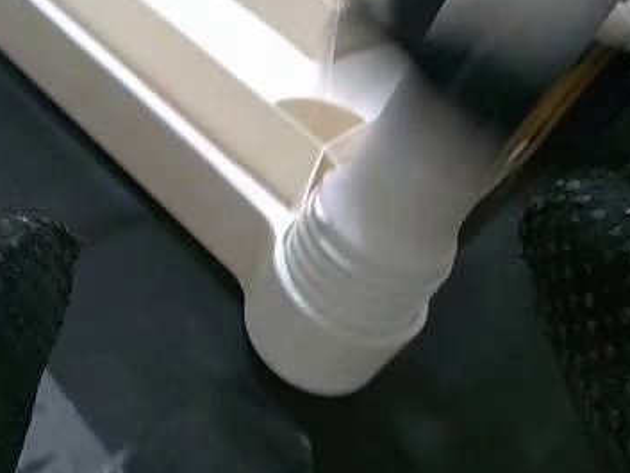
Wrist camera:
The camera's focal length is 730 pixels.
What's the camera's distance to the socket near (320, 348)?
0.234 metres
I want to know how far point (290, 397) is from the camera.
0.244 metres
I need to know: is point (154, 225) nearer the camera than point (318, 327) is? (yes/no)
no
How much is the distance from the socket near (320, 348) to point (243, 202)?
0.061 metres
